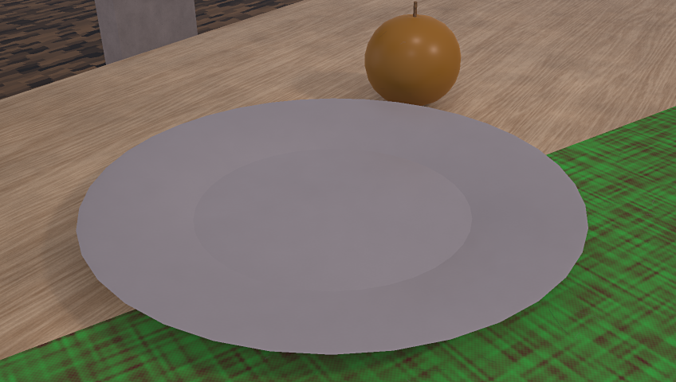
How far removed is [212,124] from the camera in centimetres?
41.2

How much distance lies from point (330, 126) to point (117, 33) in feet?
5.531

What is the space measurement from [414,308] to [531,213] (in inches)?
3.78

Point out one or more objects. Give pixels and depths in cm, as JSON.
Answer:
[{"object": "plate", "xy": [332, 226], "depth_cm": 32.7}]

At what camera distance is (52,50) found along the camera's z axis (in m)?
2.854

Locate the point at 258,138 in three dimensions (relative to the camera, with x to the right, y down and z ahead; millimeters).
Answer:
(-49, -33, 407)

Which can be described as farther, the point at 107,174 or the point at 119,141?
the point at 119,141

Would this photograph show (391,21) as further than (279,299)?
Yes

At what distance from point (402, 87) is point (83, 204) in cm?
22.4

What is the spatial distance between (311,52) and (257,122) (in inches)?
7.66

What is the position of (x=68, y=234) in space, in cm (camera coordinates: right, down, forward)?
(-13.4, 2.2, 33.0)

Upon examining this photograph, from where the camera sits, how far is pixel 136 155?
37.1cm

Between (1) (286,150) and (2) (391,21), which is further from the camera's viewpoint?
(2) (391,21)

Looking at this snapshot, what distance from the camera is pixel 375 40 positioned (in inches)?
17.94

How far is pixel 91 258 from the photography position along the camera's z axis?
28.1 cm

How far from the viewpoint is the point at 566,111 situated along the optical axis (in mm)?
470

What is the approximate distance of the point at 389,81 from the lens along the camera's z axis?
45.0cm

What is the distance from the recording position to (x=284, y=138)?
410 mm
